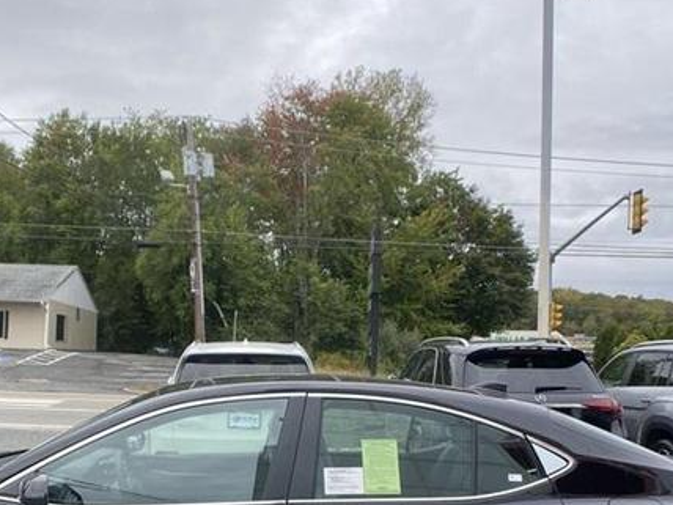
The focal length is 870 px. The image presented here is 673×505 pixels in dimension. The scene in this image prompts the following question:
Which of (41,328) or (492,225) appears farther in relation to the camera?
(492,225)

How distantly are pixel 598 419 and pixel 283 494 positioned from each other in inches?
219

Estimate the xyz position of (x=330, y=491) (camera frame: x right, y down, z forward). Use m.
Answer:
(-0.02, 0.95, 3.40)

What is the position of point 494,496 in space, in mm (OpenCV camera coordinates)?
(624, 970, 3438)

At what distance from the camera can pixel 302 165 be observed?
163 ft

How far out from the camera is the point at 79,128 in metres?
59.7

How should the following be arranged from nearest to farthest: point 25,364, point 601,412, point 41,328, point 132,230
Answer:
point 601,412 → point 25,364 → point 41,328 → point 132,230

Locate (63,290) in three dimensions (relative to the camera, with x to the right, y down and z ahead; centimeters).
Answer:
(-1434, 199, 4477)

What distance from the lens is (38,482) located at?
10.7 ft

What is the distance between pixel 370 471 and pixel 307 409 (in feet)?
1.17

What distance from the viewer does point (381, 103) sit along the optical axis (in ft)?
175

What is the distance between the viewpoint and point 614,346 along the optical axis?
1301 inches

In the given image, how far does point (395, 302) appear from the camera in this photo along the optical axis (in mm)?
50115

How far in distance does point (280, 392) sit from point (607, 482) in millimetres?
1359

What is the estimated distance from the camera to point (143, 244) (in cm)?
4907

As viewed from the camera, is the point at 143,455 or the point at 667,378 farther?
the point at 667,378

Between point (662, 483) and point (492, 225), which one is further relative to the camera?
point (492, 225)

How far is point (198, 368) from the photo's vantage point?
8.34 m

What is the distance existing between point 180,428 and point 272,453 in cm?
40

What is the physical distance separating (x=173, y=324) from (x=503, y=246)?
77.0 feet

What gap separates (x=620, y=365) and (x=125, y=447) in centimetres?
856

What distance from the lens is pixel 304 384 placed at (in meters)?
3.68

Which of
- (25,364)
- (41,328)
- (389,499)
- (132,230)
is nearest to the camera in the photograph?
(389,499)
